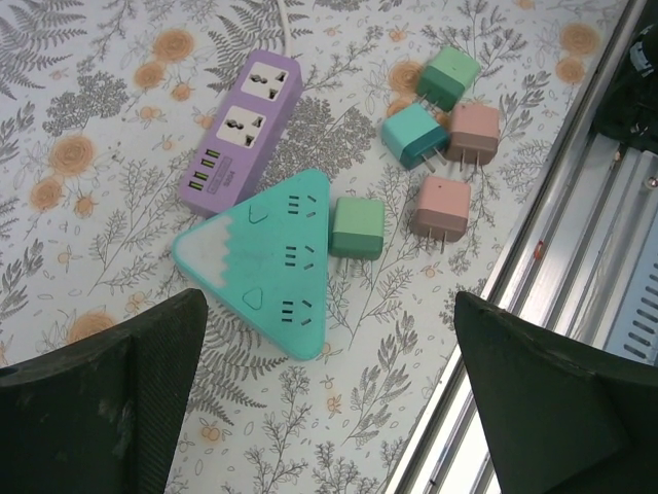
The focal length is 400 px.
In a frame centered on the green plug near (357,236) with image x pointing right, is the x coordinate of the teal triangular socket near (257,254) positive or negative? Negative
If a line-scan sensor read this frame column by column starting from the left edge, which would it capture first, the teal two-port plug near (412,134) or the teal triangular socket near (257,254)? The teal triangular socket
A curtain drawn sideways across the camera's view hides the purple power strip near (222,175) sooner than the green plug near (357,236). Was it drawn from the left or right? Left
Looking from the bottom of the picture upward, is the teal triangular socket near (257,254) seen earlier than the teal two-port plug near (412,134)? Yes
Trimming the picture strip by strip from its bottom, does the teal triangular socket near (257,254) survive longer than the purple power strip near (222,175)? No
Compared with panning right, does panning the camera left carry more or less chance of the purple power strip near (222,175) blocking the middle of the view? More
